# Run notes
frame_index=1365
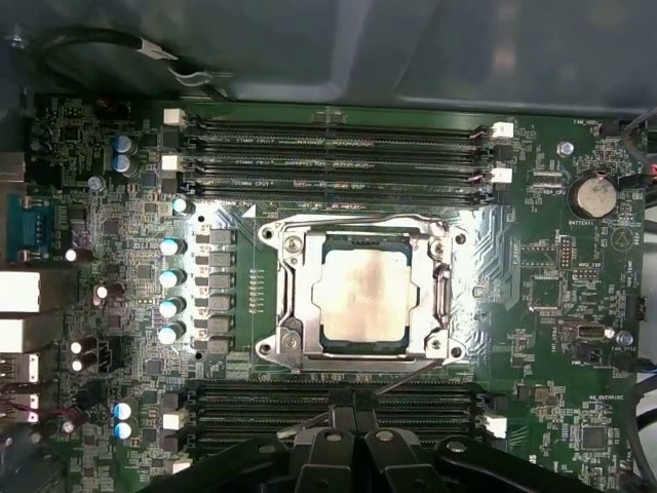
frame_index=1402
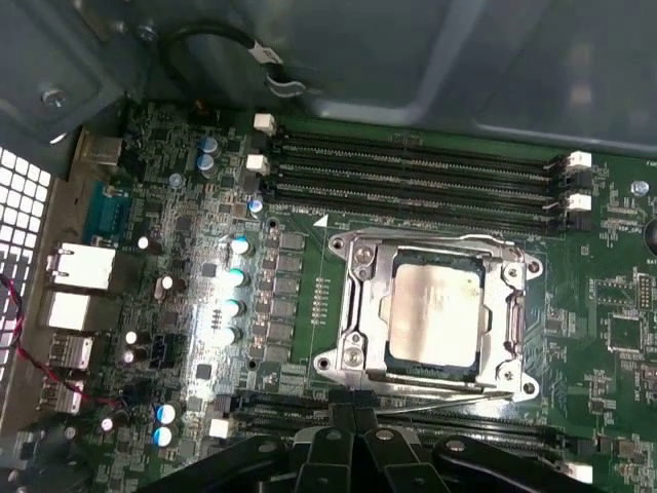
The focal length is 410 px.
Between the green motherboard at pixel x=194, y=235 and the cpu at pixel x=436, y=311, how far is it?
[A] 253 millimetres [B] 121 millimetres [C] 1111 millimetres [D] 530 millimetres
B

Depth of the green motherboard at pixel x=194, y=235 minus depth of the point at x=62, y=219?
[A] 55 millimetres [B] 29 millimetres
B

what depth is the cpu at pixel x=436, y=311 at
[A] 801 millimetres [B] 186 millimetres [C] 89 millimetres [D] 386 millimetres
B

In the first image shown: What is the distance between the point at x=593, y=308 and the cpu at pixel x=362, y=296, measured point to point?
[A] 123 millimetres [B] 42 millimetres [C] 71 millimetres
A

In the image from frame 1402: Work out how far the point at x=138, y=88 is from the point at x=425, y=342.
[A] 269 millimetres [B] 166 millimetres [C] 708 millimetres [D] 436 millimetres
B

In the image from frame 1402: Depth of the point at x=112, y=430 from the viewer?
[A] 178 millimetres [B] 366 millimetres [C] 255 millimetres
A

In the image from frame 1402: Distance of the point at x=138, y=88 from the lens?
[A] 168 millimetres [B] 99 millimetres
A

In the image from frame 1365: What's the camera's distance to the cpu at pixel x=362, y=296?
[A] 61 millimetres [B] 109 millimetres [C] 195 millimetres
C

